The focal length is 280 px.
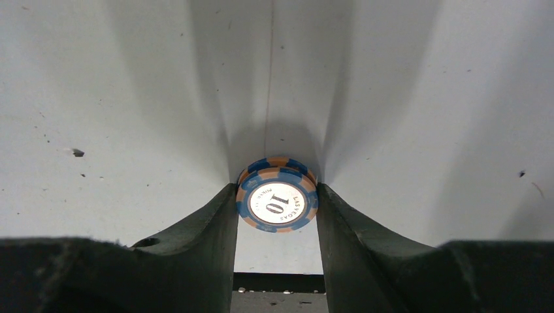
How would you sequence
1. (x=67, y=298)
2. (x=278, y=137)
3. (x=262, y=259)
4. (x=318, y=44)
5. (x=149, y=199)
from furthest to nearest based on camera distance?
(x=262, y=259) → (x=149, y=199) → (x=278, y=137) → (x=318, y=44) → (x=67, y=298)

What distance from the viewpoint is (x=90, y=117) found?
0.131m

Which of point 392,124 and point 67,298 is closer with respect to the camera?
point 67,298

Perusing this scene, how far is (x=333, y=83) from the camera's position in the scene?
12.0cm

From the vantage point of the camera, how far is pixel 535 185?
148 mm

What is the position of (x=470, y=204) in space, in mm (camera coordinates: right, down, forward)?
(107, 26, 156)

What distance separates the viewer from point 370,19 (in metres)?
0.106

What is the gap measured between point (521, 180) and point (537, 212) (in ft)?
0.100

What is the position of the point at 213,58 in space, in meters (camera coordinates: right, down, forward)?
(-0.027, -0.041, 0.115)

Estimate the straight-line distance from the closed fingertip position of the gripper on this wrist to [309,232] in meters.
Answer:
0.040

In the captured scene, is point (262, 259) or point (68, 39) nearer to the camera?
point (68, 39)

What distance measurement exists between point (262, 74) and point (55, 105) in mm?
97

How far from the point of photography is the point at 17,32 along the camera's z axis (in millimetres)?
111

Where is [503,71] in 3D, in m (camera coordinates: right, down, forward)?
(0.094, -0.036, 0.116)

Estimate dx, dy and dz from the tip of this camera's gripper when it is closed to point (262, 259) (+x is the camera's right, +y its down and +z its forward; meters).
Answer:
(-0.011, 0.050, 0.035)

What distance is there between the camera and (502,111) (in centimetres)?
12.6

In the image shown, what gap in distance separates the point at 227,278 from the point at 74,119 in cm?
10.5

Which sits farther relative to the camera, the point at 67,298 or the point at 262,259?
the point at 262,259

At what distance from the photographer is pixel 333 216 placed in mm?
98

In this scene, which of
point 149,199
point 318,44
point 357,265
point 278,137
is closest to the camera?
point 357,265

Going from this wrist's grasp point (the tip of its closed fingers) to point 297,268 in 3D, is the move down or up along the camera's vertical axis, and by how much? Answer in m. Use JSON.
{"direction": "down", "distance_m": 0.058}

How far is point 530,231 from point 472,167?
0.228 ft

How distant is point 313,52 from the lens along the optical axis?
0.372ft

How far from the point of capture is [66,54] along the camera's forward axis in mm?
115

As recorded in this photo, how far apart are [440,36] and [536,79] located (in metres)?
0.048

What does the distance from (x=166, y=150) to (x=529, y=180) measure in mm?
188

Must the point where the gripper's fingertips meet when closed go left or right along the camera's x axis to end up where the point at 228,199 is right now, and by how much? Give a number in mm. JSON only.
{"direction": "left", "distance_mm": 20}
